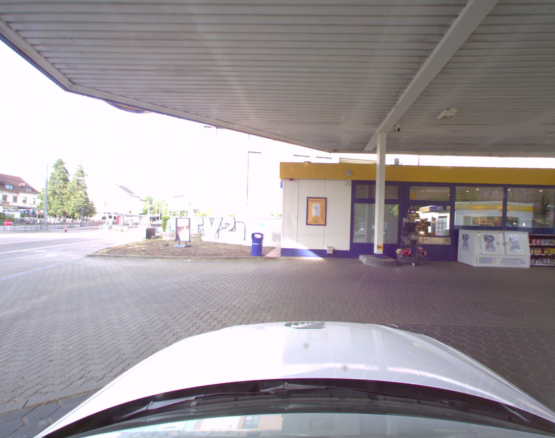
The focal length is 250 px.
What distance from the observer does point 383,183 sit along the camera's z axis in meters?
8.27

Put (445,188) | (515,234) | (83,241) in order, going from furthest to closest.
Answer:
1. (83,241)
2. (445,188)
3. (515,234)

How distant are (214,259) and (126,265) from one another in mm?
3106

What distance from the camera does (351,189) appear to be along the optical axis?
30.0 feet

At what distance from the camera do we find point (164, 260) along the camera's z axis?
32.9 feet

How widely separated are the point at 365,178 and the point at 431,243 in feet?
11.3

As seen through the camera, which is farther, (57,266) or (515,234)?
(57,266)

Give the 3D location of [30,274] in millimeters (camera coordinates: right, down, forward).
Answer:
(-7711, 1737, 8598)

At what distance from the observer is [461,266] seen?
301 inches

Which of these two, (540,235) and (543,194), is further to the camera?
(543,194)

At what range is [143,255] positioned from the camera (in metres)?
11.0

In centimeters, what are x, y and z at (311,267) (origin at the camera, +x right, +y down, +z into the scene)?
(110, 149, 766)

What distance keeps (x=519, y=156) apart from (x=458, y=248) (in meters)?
5.32

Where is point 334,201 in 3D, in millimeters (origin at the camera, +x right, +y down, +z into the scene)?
(2189, -663, 9179)

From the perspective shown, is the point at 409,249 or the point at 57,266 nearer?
the point at 409,249

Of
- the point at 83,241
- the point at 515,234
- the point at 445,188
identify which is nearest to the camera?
the point at 515,234

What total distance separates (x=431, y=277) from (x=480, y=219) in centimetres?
971

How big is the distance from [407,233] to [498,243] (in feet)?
9.59

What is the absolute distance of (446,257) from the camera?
8592 millimetres

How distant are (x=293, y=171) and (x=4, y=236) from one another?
29221 millimetres

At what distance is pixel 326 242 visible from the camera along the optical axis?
9183 mm

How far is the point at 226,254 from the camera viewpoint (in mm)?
10627

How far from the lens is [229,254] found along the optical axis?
10417 millimetres
